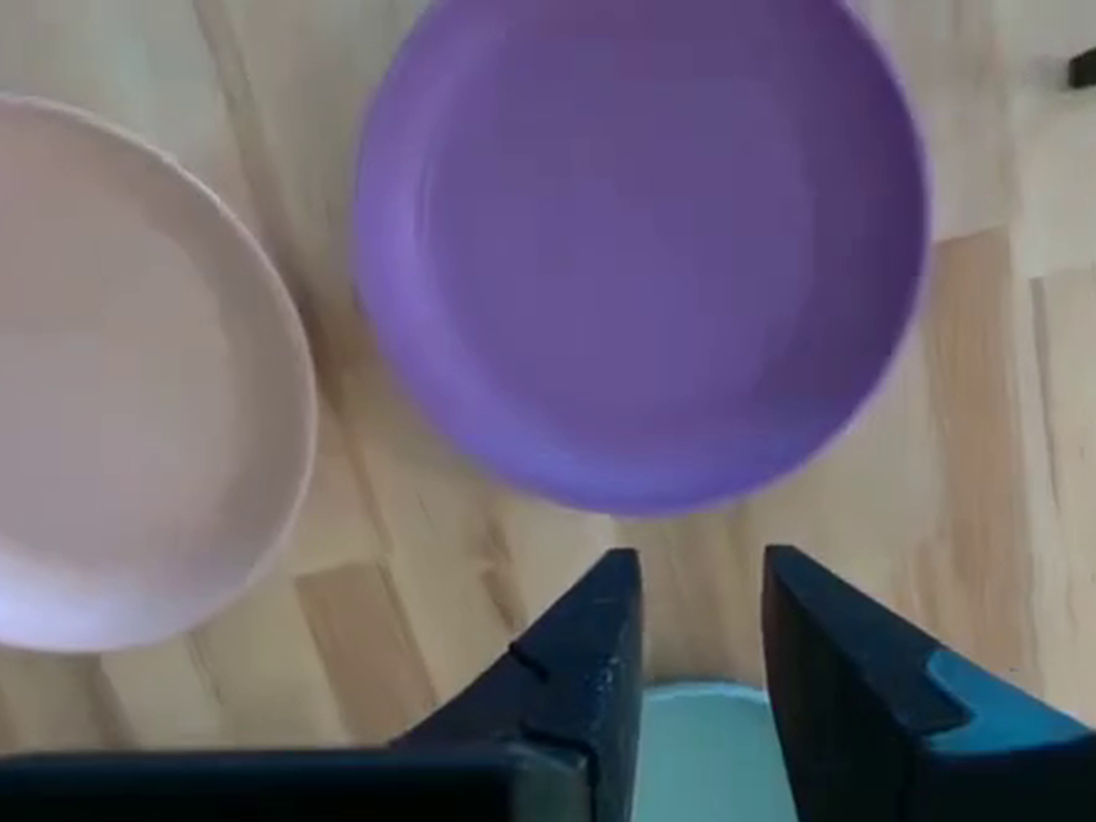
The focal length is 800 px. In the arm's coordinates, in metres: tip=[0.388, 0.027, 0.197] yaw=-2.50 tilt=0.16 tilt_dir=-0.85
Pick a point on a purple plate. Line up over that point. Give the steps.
Purple plate: pixel (640, 206)
Spot straight below the gripper: (663, 390)
Gap right in the picture: about -0.009 m
Gap up in the picture: about 0.068 m
Picture right, in the arm's axes = (cos(yaw), sin(yaw)) = (cos(-2.50), sin(-2.50)) = (-0.801, -0.598)
Picture up, in the arm's axes = (-sin(yaw), cos(yaw)) = (0.598, -0.801)
Move = gap right * picture right + gap up * picture up = -0.009 * (-0.801, -0.598) + 0.068 * (0.598, -0.801) = (0.048, -0.049) m
Goal = tip + move = (0.388, 0.027) + (0.048, -0.049) = (0.436, -0.022) m
Length of the move = sqrt(0.048^2 + (-0.049)^2) = 0.069 m
Already lined up (within 0.02 m)? 0.069 >= 0.02, so no
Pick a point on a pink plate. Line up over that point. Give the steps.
Pink plate: pixel (67, 378)
Spot straight below the gripper: (663, 390)
Gap right in the picture: about -0.224 m
Gap up in the picture: about 0.005 m
Picture right, in the arm's axes = (cos(yaw), sin(yaw)) = (cos(-2.50), sin(-2.50)) = (-0.801, -0.598)
Picture up, in the arm's axes = (-sin(yaw), cos(yaw)) = (0.598, -0.801)
Move = gap right * picture right + gap up * picture up = -0.224 * (-0.801, -0.598) + 0.005 * (0.598, -0.801) = (0.182, 0.130) m
Goal = tip + move = (0.388, 0.027) + (0.182, 0.130) = (0.570, 0.157) m
Length of the move = sqrt(0.182^2 + 0.130^2) = 0.224 m
Already lined up (within 0.02 m)? 0.224 >= 0.02, so no
